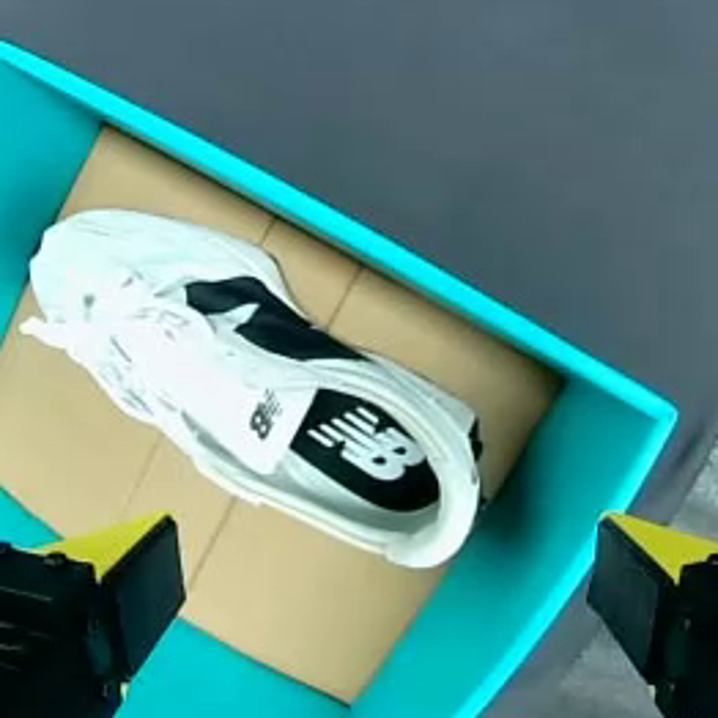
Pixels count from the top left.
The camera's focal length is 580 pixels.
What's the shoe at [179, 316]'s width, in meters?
0.090

